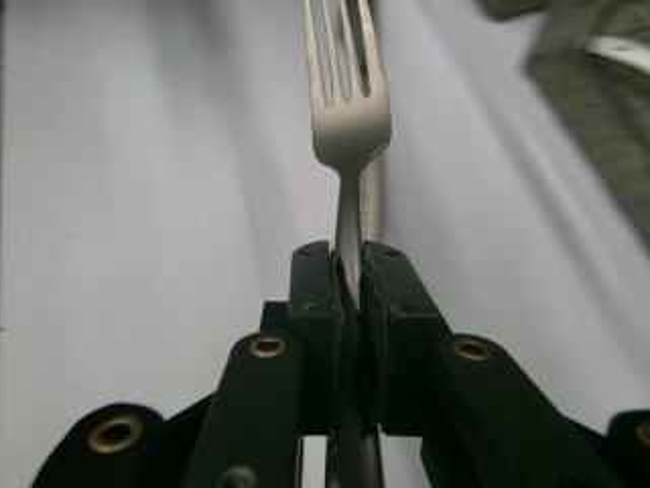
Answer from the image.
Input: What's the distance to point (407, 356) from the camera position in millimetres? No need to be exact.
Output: 75 millimeters.
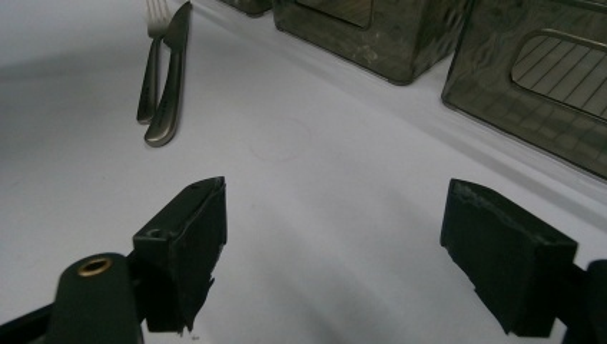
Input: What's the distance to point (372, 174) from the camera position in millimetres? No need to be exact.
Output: 174 millimeters.
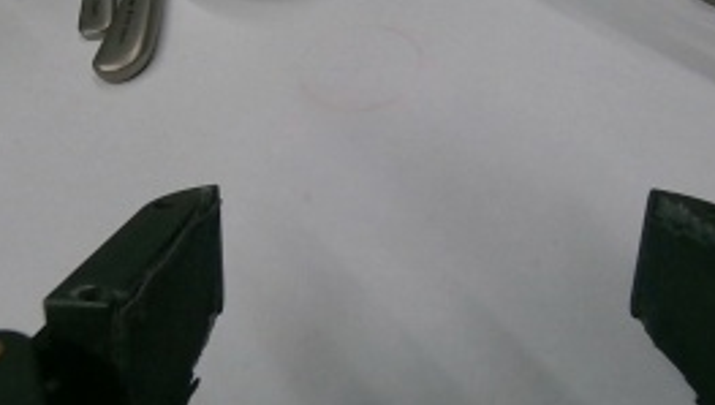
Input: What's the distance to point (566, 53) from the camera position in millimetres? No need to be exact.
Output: 178 millimeters.
